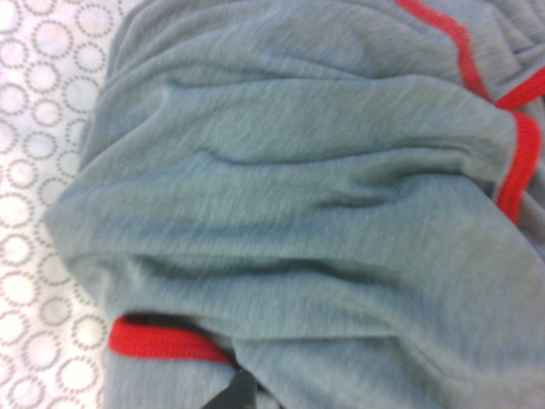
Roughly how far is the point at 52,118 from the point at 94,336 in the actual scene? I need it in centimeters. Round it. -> approx 8 centimeters
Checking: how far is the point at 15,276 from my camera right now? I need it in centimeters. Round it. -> 18 centimeters.
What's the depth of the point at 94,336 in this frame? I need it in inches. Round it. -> Looks like 7 inches.
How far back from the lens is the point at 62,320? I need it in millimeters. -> That's 183 millimeters.
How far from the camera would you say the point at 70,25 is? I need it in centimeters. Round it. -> 19 centimeters.
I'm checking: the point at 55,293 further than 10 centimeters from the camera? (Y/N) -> Y.
